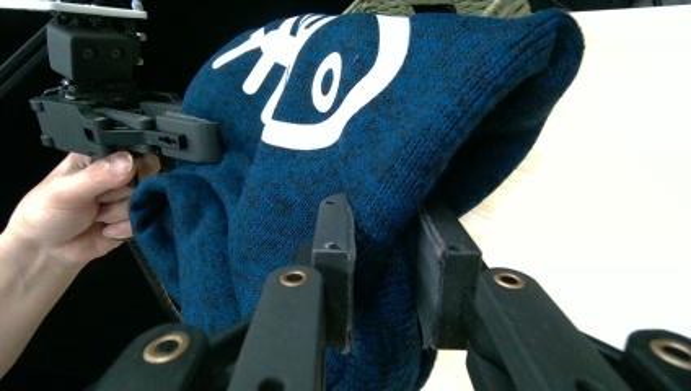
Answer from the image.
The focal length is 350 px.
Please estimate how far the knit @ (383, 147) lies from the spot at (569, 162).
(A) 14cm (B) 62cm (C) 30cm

(C) 30cm

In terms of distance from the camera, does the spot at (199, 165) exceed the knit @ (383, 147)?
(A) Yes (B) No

(A) Yes

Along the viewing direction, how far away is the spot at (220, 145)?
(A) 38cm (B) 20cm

(B) 20cm

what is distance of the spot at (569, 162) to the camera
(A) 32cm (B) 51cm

(A) 32cm

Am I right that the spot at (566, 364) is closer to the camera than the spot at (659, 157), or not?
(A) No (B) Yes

(B) Yes

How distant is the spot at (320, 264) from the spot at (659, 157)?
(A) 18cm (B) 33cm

(B) 33cm

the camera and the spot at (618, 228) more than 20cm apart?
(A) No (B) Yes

(B) Yes

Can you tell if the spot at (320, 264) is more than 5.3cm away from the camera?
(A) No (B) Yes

(B) Yes

